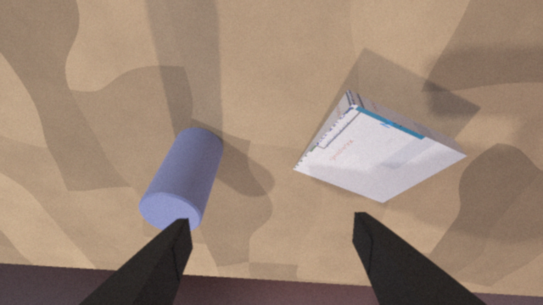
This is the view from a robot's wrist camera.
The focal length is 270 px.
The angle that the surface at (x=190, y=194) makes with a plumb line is 0 degrees.
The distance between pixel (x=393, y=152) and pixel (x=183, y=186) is 13.5 cm.
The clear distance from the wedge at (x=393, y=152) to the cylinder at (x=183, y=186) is 5.6 cm.
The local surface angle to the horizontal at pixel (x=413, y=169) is 13 degrees.
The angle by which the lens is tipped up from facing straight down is 39 degrees.
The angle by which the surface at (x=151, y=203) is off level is 0 degrees.
